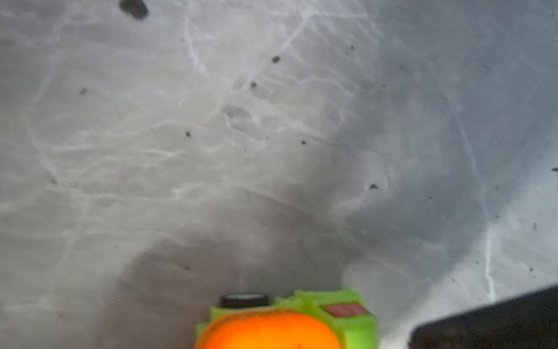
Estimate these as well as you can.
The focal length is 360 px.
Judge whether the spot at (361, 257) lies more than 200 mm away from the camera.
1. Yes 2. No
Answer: 2
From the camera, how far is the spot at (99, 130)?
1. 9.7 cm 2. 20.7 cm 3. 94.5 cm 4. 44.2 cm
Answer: 1
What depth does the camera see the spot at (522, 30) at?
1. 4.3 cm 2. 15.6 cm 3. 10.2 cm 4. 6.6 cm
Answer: 2
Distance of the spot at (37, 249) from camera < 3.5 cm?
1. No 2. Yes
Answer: 1
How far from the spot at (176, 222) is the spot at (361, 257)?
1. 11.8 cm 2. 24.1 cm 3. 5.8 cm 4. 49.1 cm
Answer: 3
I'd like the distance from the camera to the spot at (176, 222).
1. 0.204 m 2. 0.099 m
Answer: 2
